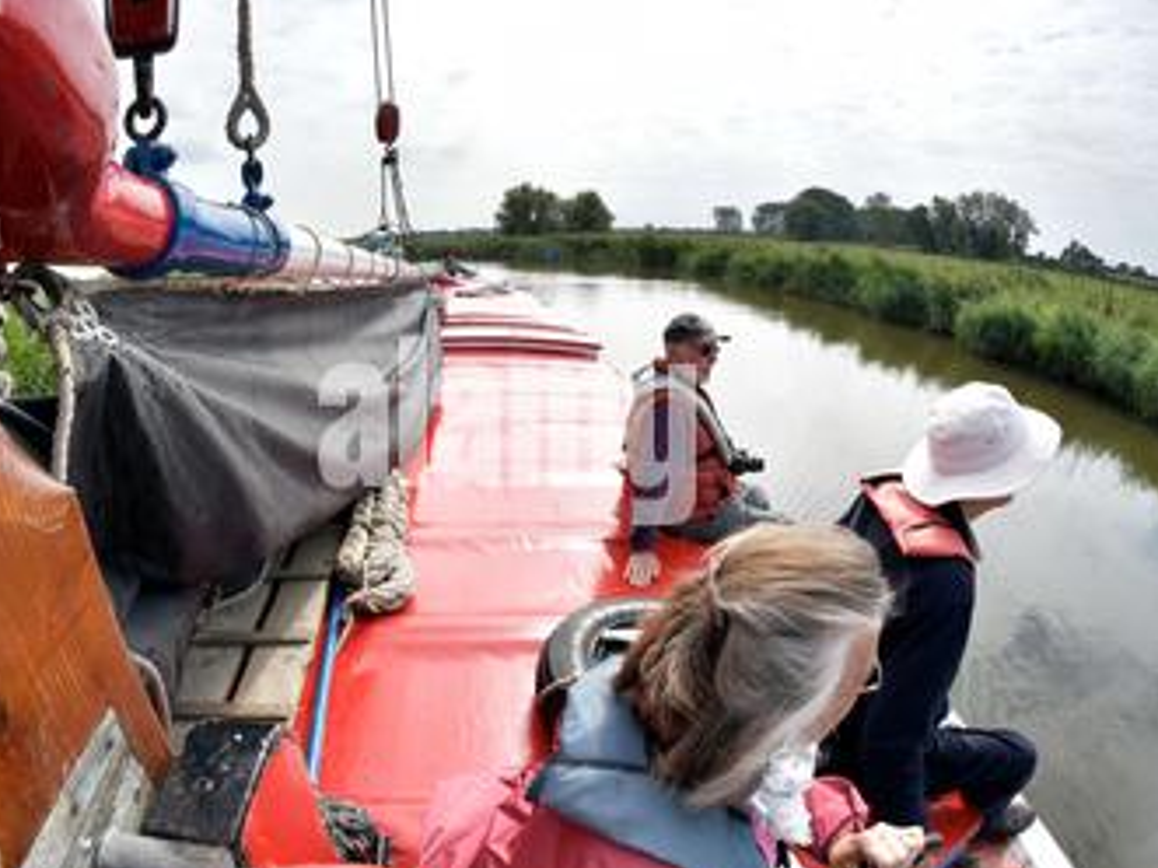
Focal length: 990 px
the white sun hat near (981, 446) camera distance ... 2.0 m
the rope near (379, 551) camera distance ... 3.0 m
the person in white hat near (939, 614) camera distance ... 1.9 m
the woman with blonde hair camera distance ... 1.4 m
